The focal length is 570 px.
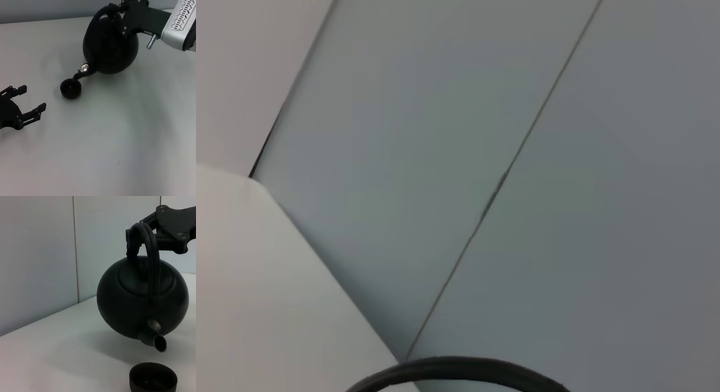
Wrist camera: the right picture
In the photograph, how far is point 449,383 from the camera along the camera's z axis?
524mm

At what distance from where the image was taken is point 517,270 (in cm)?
50.5

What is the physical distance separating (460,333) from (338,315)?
120mm

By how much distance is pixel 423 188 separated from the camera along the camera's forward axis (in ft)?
1.970

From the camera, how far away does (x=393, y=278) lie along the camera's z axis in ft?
1.974

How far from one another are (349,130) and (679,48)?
1.287ft

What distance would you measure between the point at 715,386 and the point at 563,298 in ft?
0.432

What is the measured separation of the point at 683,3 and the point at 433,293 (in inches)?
13.27

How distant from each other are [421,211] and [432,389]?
177mm

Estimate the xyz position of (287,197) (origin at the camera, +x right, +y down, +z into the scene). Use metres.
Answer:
(-0.221, 0.003, 0.753)

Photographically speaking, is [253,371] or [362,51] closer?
[253,371]

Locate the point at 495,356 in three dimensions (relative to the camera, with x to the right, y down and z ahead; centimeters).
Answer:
(3.2, 14.1, 50.0)

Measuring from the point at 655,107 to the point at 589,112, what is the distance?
0.057 meters

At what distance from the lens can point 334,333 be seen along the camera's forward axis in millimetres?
518

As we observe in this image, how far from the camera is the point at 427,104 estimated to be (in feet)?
2.028

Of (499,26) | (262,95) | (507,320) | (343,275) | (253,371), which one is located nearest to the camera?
(253,371)

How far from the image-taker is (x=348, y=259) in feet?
2.148

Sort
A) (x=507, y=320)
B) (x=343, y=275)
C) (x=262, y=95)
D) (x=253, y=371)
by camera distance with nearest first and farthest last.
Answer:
1. (x=253, y=371)
2. (x=507, y=320)
3. (x=343, y=275)
4. (x=262, y=95)

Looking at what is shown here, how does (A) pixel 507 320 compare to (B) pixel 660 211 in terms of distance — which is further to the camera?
(A) pixel 507 320

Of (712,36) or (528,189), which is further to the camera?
(528,189)

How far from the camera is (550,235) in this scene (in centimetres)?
48.9

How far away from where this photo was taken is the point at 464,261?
0.545 m

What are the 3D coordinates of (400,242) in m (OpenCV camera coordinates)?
(-0.061, 0.049, 0.606)
